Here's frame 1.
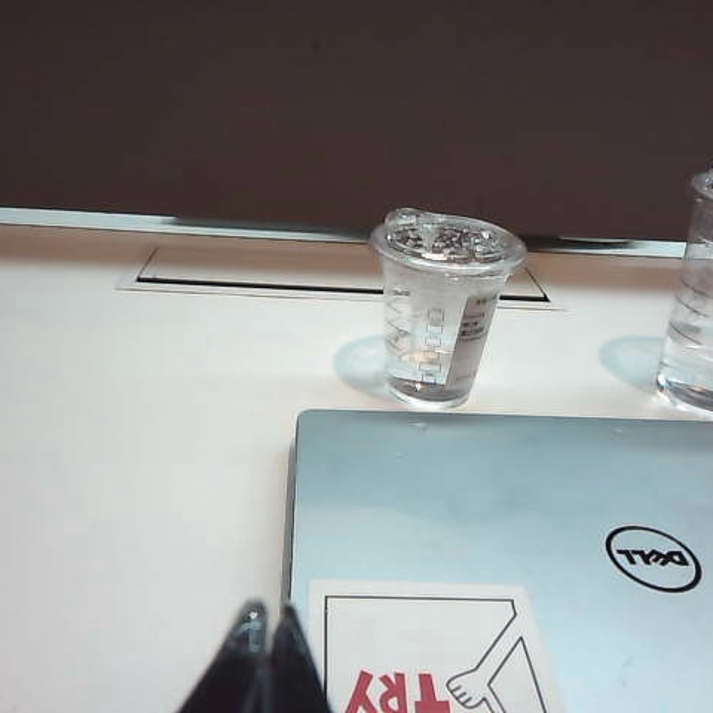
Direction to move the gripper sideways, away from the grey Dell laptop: left.
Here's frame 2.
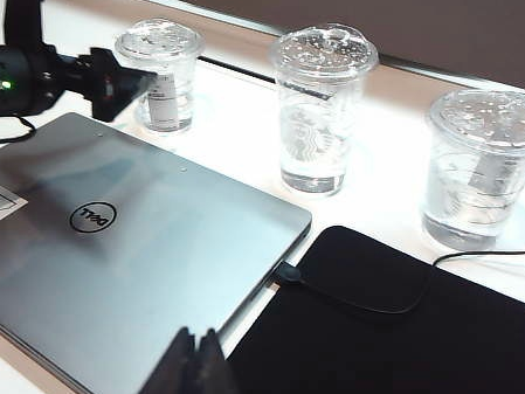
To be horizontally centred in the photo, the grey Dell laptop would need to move right.
